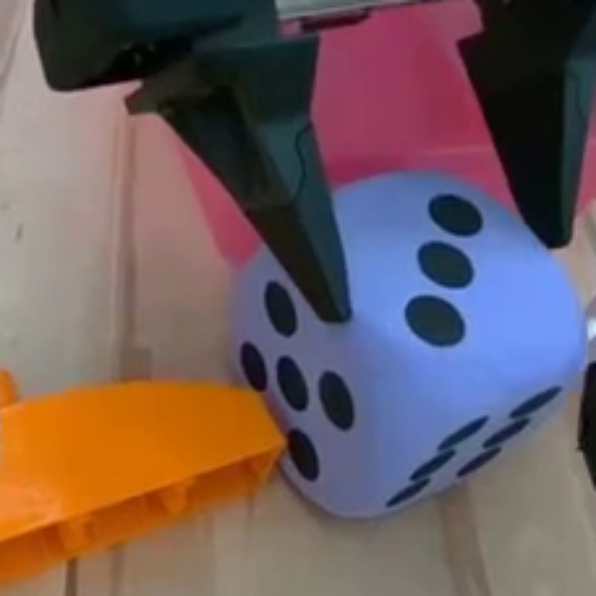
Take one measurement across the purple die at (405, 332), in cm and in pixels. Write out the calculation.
Physical size ≈ 9.4 cm
Endpoints: (283, 427), (531, 235)
Apparent size = √((531 - 283)² + (427 - 235)²) = 314 px
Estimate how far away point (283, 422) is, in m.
0.266
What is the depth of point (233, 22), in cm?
18.7
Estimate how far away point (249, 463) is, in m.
0.261
